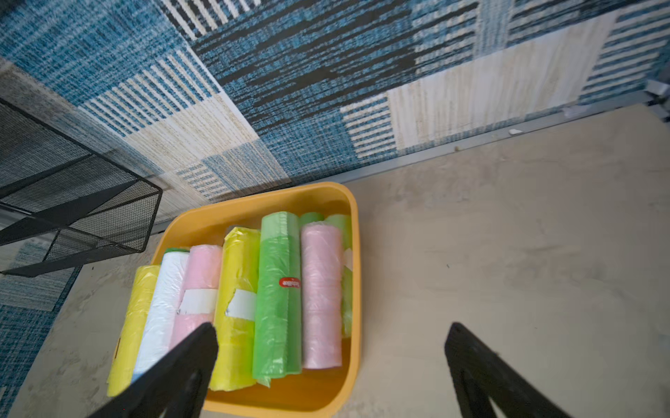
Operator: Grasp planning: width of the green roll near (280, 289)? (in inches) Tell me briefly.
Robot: About 1.7 inches, judging by the image.
